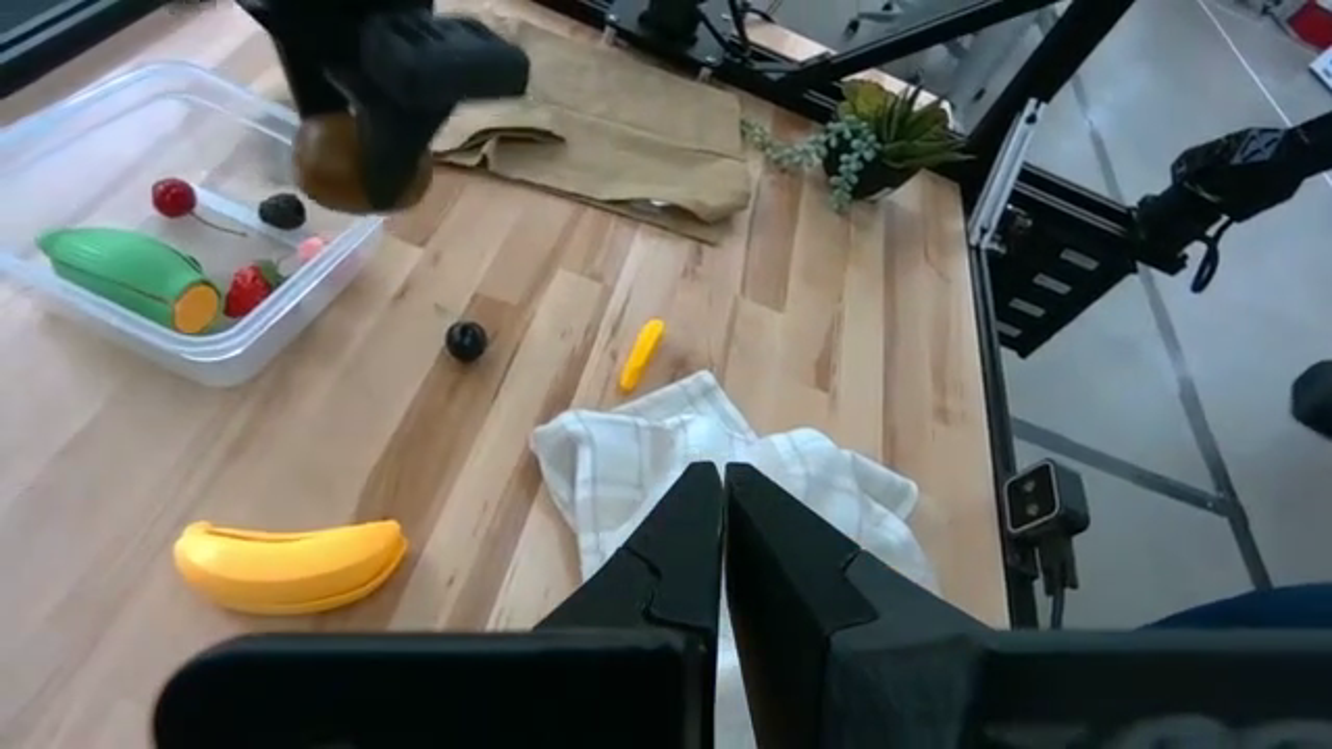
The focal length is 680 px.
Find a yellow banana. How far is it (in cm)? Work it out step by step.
Pixel: (265, 573)
Edge pixels: (290, 534), (291, 613)
Apparent size = sqrt((291 - 290)^2 + (613 - 534)^2) = 79 px
Real size: about 3.5 cm
Distance = focal length * real size / apparent size = 680 * 3.5 / 79 = 30.1 cm
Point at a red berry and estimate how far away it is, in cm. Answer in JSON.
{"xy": [173, 194], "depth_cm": 40.8}
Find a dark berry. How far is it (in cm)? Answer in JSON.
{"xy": [465, 340], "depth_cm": 41.1}
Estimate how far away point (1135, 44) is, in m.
4.193
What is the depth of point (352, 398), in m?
0.386
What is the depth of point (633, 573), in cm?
6.8
